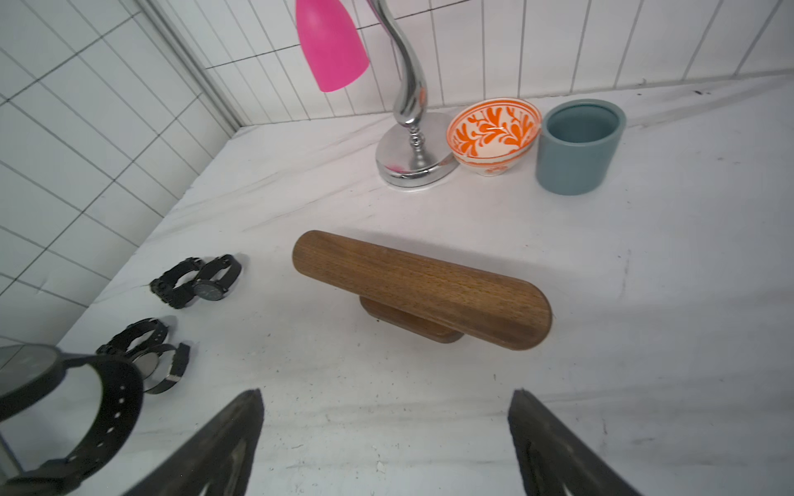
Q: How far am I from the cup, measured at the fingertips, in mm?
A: about 368 millimeters
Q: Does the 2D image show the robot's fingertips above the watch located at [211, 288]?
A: no
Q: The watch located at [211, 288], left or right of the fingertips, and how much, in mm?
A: left 262 millimeters
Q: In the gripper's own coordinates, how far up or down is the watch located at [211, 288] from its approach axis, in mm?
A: down 146 millimeters
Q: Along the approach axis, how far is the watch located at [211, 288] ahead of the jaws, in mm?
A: about 280 millimeters
